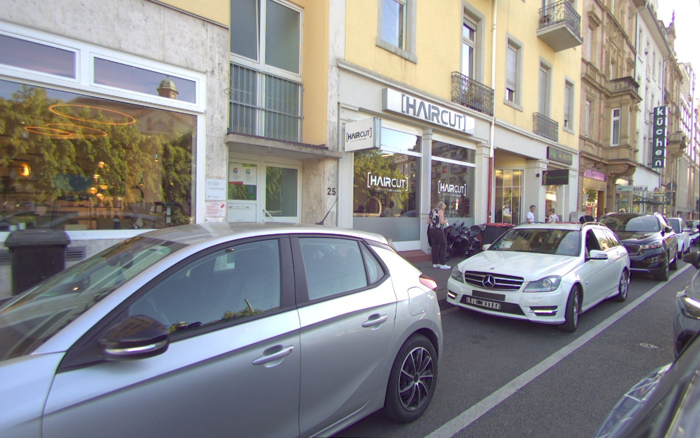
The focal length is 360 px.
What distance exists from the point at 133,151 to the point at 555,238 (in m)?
11.1

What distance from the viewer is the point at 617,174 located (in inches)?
885

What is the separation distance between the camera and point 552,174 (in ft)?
49.6

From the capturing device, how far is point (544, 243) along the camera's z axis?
6.93 meters

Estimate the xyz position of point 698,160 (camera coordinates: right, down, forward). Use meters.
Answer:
(50.93, -7.52, 52.14)

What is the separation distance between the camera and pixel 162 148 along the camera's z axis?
27.1ft

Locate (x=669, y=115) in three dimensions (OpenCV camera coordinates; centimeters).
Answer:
(3134, -923, 3494)

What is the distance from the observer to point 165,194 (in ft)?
26.4

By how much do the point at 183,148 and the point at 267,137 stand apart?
1.90m

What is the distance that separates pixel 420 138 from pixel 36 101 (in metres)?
9.06

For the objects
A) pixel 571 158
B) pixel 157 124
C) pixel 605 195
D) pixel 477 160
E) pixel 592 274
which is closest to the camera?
pixel 592 274

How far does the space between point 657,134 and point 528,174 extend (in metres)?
22.4

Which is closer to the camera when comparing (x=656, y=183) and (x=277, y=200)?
(x=277, y=200)

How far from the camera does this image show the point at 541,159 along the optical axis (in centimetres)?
1507

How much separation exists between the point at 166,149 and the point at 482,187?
9.45 meters

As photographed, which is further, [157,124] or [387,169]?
[387,169]

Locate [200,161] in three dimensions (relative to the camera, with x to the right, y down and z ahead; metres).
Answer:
(-2.41, -0.86, 6.03)

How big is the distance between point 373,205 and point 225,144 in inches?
417

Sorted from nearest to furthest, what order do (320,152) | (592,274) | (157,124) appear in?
1. (592,274)
2. (320,152)
3. (157,124)

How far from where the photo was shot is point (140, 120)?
31.4 feet

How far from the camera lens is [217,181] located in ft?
20.3

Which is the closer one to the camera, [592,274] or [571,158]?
[592,274]

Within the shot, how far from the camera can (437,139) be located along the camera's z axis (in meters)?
10.6
